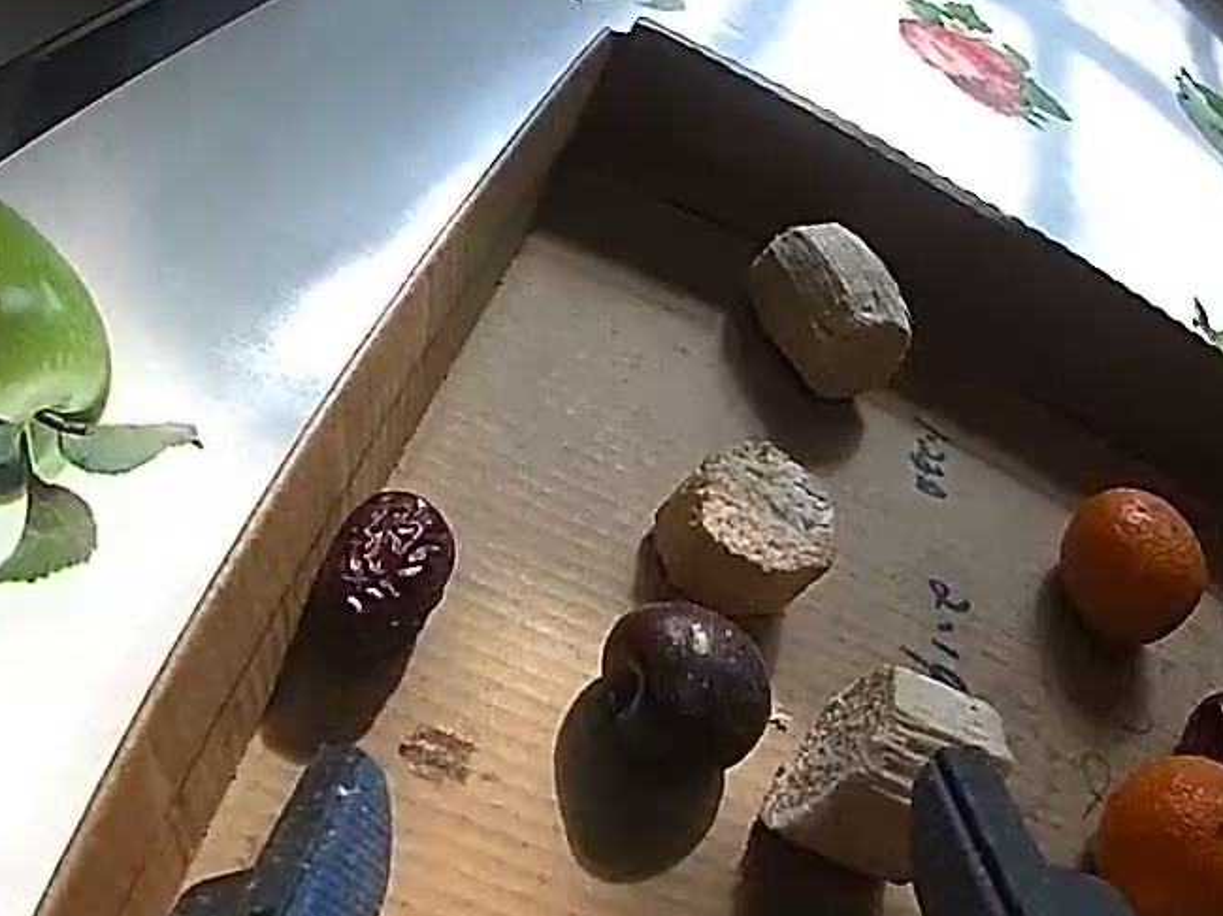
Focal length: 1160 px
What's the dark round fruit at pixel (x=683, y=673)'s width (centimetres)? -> 2.4 cm.
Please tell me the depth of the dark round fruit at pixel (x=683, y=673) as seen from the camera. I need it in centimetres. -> 16.3 cm.
